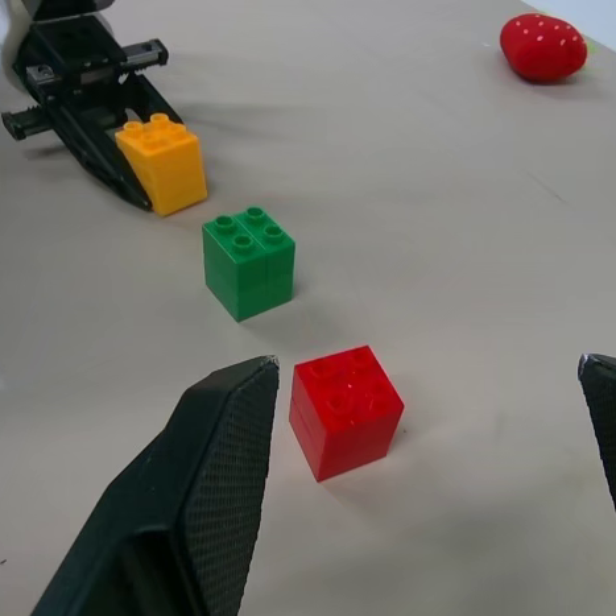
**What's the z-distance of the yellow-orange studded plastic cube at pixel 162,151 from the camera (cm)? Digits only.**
25.4

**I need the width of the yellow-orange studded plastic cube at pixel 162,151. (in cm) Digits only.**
3.4

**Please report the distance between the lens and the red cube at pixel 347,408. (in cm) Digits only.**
17.3

